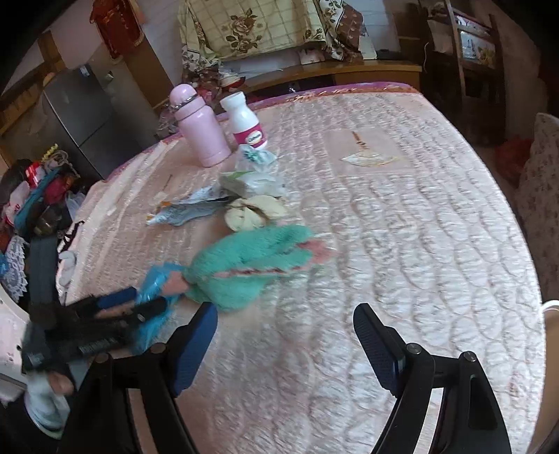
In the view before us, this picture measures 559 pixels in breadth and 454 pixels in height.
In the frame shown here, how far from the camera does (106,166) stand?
122.5 cm

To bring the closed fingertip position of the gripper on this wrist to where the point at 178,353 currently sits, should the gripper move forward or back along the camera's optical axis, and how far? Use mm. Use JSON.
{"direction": "back", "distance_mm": 59}

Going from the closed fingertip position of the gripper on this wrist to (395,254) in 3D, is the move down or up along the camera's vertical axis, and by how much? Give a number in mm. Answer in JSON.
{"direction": "up", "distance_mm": 29}

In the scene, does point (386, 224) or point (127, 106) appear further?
point (127, 106)

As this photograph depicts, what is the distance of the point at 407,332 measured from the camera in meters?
0.129

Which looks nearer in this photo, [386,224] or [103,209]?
[386,224]

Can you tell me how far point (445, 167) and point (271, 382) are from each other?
306 millimetres

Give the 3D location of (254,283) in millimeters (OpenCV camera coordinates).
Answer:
(-23, 31, 169)

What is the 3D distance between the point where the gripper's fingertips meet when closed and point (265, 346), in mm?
55

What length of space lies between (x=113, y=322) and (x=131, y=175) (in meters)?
0.703

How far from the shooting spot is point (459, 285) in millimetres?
131

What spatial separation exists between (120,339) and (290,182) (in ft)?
0.837

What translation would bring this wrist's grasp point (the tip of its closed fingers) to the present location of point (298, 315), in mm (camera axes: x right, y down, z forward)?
(11, 20, 37)

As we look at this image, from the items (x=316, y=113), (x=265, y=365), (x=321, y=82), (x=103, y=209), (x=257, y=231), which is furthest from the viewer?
(x=321, y=82)

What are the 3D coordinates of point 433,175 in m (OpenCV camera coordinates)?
(0.182, -0.085, 0.202)

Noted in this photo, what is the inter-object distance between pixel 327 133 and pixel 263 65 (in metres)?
1.419

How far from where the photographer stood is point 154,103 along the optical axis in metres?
1.385

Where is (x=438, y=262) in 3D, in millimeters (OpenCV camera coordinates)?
(134, 15, 149)

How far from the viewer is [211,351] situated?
0.550 ft

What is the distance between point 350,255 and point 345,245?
0.48 inches

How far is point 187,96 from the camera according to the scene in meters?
0.264

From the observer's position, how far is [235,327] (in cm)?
17.6

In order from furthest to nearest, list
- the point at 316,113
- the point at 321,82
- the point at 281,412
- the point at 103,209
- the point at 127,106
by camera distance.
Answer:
the point at 127,106, the point at 321,82, the point at 103,209, the point at 316,113, the point at 281,412

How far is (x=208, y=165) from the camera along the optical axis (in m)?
0.366

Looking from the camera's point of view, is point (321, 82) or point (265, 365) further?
point (321, 82)

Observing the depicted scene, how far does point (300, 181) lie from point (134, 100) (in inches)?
87.18

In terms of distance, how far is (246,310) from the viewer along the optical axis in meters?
0.182
